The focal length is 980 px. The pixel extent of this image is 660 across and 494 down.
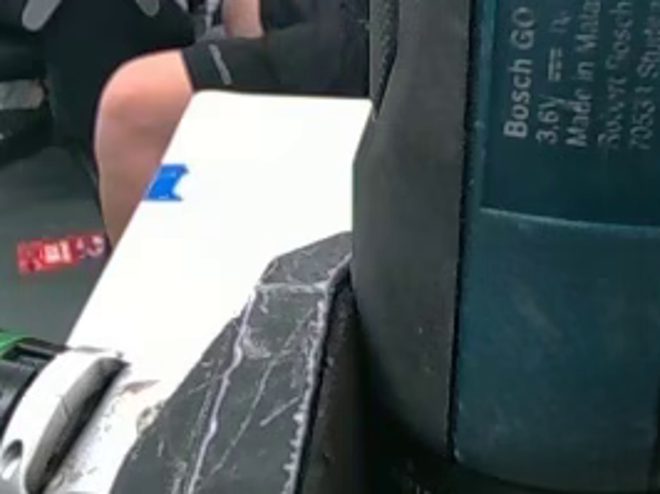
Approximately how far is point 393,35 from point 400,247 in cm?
1.5

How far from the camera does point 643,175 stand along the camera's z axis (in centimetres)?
6.1

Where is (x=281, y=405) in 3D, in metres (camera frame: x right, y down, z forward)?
(-0.003, 0.010, 0.067)

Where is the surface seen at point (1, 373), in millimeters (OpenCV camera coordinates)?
(-80, 31, 266)

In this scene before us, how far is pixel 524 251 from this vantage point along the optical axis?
0.214 feet

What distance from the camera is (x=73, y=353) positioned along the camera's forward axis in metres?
0.274

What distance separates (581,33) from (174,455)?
0.122 ft

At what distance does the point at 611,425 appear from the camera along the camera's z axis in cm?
6.8

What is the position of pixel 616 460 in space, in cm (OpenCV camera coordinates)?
(2.0, 1.5, 6.9)

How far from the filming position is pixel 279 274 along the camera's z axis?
8.2 centimetres

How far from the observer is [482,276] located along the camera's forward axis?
67 millimetres

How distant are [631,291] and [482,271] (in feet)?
0.033

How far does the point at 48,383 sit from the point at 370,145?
208 mm

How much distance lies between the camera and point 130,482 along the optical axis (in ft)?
0.216

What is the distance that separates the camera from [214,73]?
1.258 m

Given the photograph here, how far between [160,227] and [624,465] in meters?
0.448

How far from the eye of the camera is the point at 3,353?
0.892 feet

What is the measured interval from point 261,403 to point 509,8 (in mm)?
30
